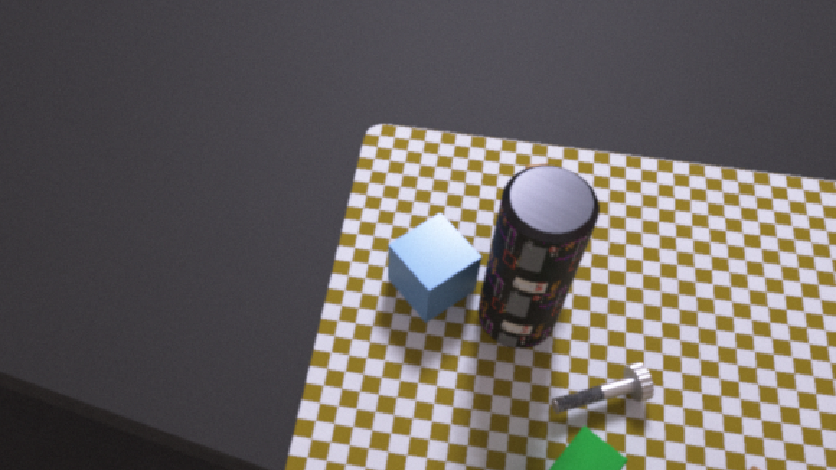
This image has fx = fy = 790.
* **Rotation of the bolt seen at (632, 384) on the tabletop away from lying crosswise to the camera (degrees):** 18
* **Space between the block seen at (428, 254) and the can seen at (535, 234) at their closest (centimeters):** 0.7
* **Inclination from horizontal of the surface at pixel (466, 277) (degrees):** 90
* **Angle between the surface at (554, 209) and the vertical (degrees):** 90
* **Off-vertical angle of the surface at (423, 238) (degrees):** 90
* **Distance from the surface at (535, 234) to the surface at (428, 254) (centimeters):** 11.1
